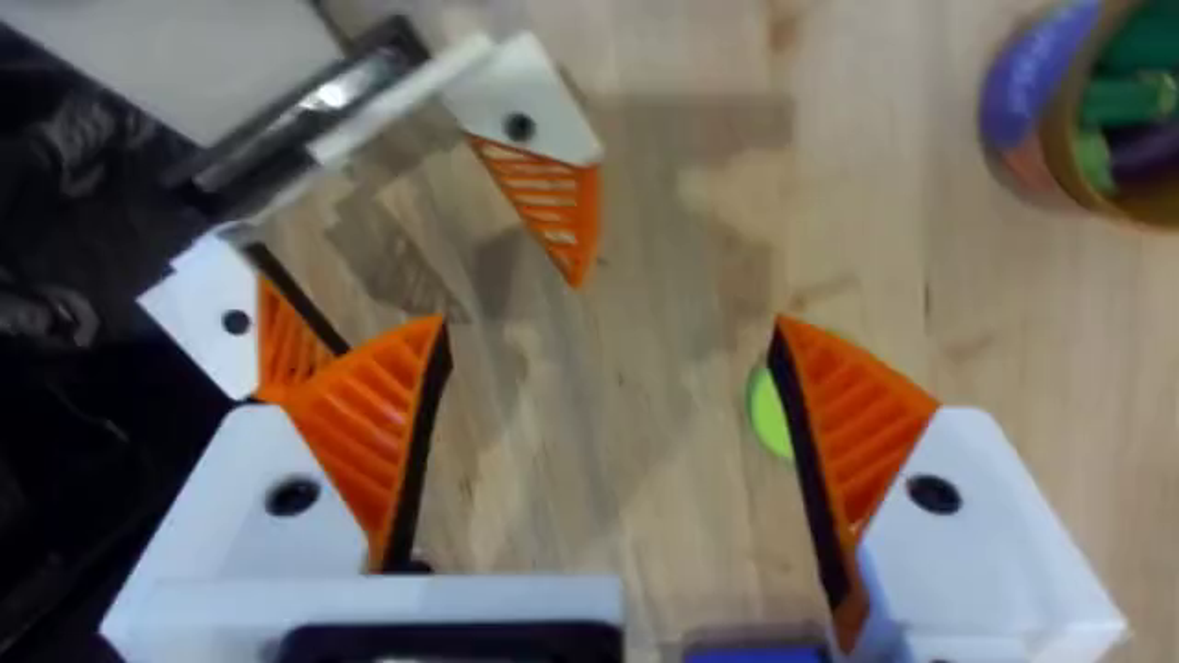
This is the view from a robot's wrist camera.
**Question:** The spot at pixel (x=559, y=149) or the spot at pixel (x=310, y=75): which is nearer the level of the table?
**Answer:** It's the spot at pixel (x=559, y=149).

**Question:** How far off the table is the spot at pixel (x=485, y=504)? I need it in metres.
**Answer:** Its height is 0.000 m.

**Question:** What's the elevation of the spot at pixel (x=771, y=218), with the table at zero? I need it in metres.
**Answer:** It's 0.000 m up.

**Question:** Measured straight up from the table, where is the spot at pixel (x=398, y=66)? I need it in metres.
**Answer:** Its height is 0.190 m.

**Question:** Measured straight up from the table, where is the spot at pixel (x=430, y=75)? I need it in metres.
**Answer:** Its height is 0.191 m.

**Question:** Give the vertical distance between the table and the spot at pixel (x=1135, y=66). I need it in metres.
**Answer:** It's 0.063 m up.

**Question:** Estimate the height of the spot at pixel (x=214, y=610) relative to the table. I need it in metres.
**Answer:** It's 0.372 m up.

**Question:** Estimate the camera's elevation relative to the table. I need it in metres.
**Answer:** It's 0.434 m up.

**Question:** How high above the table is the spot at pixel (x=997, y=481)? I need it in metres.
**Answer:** Its height is 0.353 m.

